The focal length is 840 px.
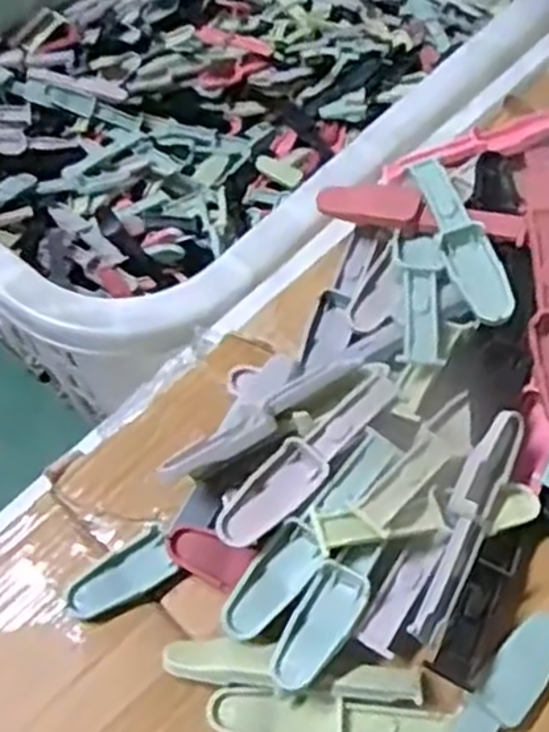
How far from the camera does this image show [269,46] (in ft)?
3.305

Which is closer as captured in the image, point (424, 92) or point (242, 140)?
point (424, 92)

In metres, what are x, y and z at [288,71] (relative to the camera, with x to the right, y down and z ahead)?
(0.016, -0.338, 0.988)

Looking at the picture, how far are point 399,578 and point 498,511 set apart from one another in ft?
0.175

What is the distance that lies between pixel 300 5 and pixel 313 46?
0.091m

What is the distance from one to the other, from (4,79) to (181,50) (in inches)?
7.89

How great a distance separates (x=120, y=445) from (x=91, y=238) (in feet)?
1.505

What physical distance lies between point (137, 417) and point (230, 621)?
113 mm

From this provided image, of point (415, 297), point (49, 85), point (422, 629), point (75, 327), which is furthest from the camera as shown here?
point (49, 85)

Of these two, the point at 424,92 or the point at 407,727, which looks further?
the point at 424,92

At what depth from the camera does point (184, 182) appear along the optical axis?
0.930m

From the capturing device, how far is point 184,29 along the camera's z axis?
3.215 feet

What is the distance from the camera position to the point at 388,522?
1.115 ft

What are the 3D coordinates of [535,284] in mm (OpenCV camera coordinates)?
(122, -38, 396)

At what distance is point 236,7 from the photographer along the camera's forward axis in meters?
1.023

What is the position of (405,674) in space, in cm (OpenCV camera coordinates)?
(5.4, 12.6, 34.0)

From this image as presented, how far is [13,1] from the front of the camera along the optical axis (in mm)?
932

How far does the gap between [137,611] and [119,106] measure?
69.6 cm

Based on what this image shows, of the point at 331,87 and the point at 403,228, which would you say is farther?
the point at 331,87

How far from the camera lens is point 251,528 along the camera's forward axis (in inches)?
13.62

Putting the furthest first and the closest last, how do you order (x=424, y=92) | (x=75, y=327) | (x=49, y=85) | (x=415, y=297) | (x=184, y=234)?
(x=49, y=85) > (x=184, y=234) > (x=424, y=92) > (x=75, y=327) > (x=415, y=297)

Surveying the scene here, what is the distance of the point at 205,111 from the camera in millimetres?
986

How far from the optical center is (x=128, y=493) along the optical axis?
0.389 meters
